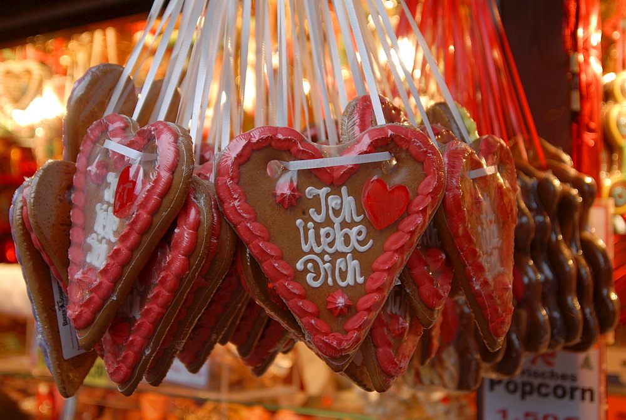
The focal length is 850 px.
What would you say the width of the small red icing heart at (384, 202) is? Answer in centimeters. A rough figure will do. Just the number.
3
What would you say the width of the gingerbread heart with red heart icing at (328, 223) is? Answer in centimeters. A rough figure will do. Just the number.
15
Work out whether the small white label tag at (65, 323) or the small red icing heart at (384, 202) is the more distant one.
small white label tag
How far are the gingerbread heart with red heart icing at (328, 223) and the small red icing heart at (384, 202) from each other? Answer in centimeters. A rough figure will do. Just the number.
4
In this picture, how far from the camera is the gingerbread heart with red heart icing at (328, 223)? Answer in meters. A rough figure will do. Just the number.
0.56
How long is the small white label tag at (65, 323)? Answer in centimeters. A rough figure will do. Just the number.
6
